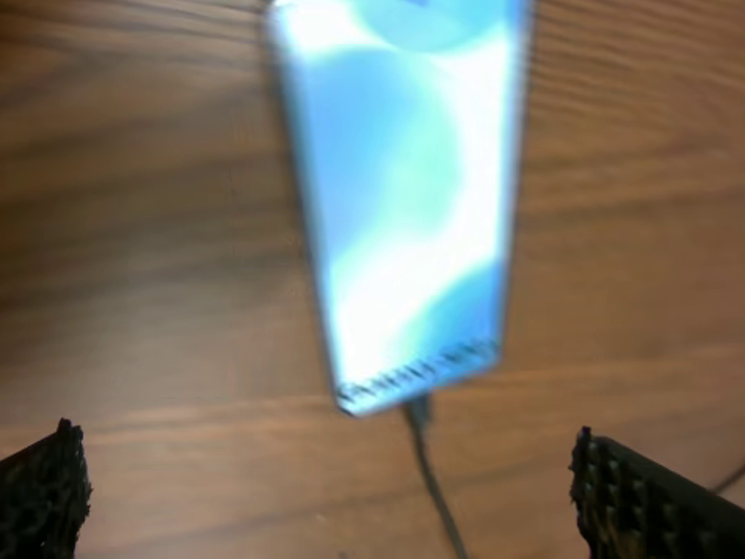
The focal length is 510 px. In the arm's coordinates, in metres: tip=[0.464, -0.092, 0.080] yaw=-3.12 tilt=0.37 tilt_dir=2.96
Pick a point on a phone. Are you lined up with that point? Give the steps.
Phone: at (400, 63)
Spot straight below the gripper: (235, 255)
Error right in the image: about 0.050 m
Error up in the image: about 0.058 m
Image right, in the arm's axes = (cos(yaw), sin(yaw)) = (cos(-3.12), sin(-3.12)) = (-1.000, -0.022)
Image up, in the arm's axes = (-sin(yaw), cos(yaw)) = (0.022, -1.000)
Move = error right * image right + error up * image up = 0.050 * (-1.000, -0.022) + 0.058 * (0.022, -1.000) = (-0.049, -0.059) m
New position = tip + move = (0.464, -0.092) + (-0.049, -0.059) = (0.415, -0.151) m
Length of the move = sqrt((-0.049)^2 + (-0.059)^2) = 0.077 m
Lined up (within 0.02 m)? 0.077 >= 0.02, so no
